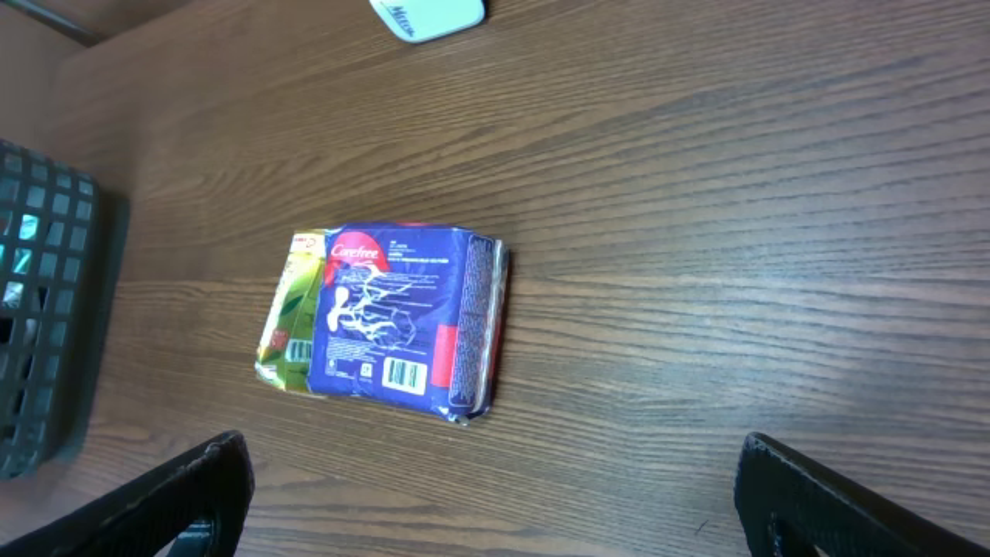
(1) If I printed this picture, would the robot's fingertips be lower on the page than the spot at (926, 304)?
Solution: Yes.
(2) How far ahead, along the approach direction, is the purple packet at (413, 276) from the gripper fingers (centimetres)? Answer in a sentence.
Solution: The axial distance from the jaws to the purple packet at (413, 276) is 22.6 cm.
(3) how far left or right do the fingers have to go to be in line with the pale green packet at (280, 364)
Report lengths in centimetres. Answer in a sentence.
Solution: To be in line with the pale green packet at (280, 364), the fingertips should slide 15.7 cm to the left.
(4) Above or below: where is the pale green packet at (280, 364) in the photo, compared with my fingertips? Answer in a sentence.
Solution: In the photo, the pale green packet at (280, 364) is above the fingertips.
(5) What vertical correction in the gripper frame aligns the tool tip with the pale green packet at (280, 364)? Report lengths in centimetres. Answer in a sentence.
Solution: The gripper's vertical error to the pale green packet at (280, 364), expressed in its own frame, is 14.2 cm down.
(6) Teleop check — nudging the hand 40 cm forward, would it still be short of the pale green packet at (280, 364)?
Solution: No
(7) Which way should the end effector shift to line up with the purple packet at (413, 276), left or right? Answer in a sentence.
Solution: In the photo, the purple packet at (413, 276) is found to the left of the gripper.
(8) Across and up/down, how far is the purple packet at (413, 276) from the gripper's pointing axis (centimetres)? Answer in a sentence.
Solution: To line the gripper up with the purple packet at (413, 276) in its own frame, it should move 5.1 cm to the left and 6.5 cm down.
